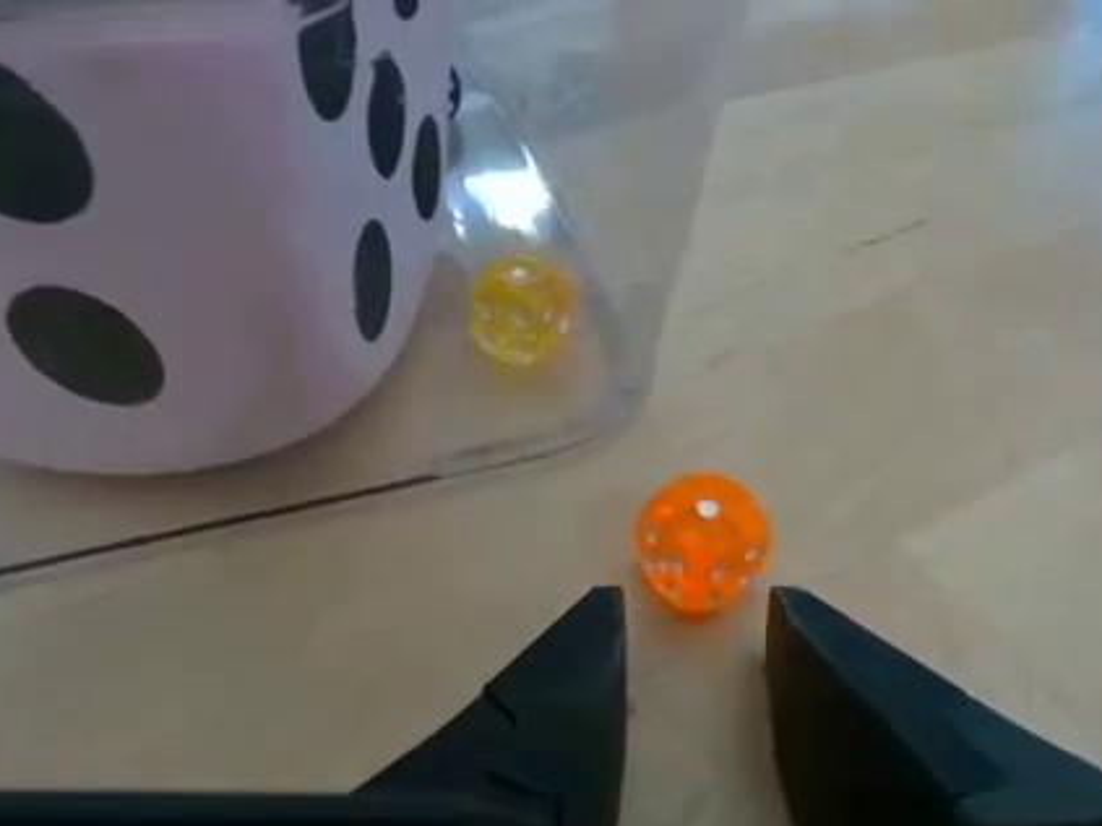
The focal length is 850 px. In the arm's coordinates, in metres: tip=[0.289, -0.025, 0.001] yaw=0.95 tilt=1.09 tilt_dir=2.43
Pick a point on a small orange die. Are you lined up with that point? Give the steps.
Small orange die: at (699, 525)
Going straight down, the gripper lands at: (670, 655)
Gap right in the picture ~ 0.003 m
Gap up in the picture ~ 0.015 m
Picture right, in the arm's axes = (cos(yaw), sin(yaw)) = (cos(0.95), sin(0.95)) = (0.582, 0.813)
Picture up, in the arm's axes = (-sin(yaw), cos(yaw)) = (-0.813, 0.582)
Move = gap right * picture right + gap up * picture up = 0.003 * (0.582, 0.813) + 0.015 * (-0.813, 0.582) = (-0.010, 0.011) m
New position = tip + move = (0.289, -0.025) + (-0.010, 0.011) = (0.279, -0.014) m
Distance to move = sqrt((-0.010)**2 + 0.011**2) = 0.015 m
Lined up (within 0.02 m)? 0.015 < 0.02, so yes
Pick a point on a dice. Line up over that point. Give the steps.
Dice: at (527, 285)
Going straight down, the gripper lands at: (670, 655)
Gap right in the picture ~ -0.026 m
Gap up in the picture ~ 0.065 m
Picture right, in the arm's axes = (cos(yaw), sin(yaw)) = (cos(0.95), sin(0.95)) = (0.582, 0.813)
Picture up, in the arm's axes = (-sin(yaw), cos(yaw)) = (-0.813, 0.582)
Move = gap right * picture right + gap up * picture up = -0.026 * (0.582, 0.813) + 0.065 * (-0.813, 0.582) = (-0.068, 0.017) m
New position = tip + move = (0.289, -0.025) + (-0.068, 0.017) = (0.221, -0.008) m
Distance to move = sqrt((-0.068)**2 + 0.017**2) = 0.070 m
Lined up already (within 0.02 m)? 0.070 >= 0.02, so no
